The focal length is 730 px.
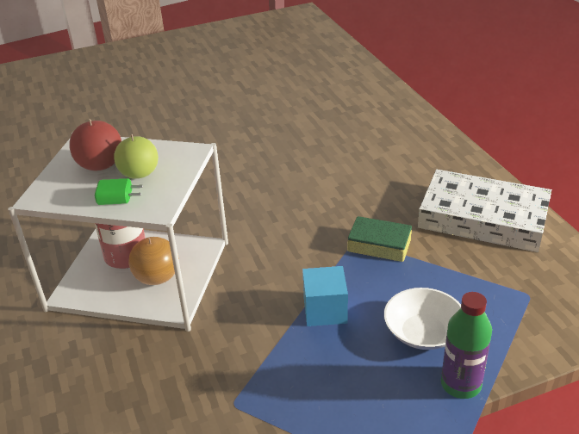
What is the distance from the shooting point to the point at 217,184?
3.885 ft

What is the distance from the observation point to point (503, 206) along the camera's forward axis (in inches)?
49.09

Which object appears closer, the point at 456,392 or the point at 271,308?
the point at 456,392

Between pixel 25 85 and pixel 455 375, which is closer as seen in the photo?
pixel 455 375

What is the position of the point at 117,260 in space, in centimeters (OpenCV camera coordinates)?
(-28.0, 7.1, 119.0)

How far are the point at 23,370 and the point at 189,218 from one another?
40.4 cm

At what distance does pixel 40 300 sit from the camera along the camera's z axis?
1.136 m

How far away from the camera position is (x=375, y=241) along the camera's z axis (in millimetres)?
1203

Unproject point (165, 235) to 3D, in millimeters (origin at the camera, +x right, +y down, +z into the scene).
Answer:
(-215, 32, 1273)

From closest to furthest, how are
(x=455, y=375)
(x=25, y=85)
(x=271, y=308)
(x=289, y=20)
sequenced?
(x=455, y=375), (x=271, y=308), (x=25, y=85), (x=289, y=20)

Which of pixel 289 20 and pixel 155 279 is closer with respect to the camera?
pixel 155 279

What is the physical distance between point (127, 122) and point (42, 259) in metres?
0.459

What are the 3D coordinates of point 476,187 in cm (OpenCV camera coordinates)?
(33.0, -5.2, 129.3)

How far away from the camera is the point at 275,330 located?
1.100 metres

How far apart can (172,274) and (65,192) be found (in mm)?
213

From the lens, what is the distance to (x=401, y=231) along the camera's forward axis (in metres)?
1.222

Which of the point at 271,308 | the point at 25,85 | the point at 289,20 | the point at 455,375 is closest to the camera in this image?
the point at 455,375

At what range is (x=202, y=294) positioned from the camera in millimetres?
1161

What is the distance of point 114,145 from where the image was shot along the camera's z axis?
1.066 metres

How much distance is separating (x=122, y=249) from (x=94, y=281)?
7.3cm

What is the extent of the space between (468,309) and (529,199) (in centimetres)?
42.8

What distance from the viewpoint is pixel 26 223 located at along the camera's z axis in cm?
133.5

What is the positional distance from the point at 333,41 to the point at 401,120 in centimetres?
42.8
